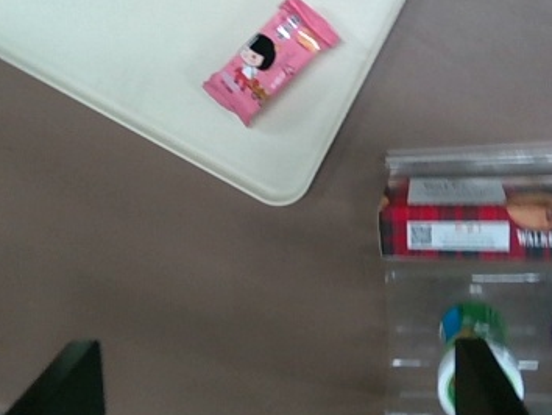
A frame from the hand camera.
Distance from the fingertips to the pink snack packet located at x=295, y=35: 38.4 centimeters.
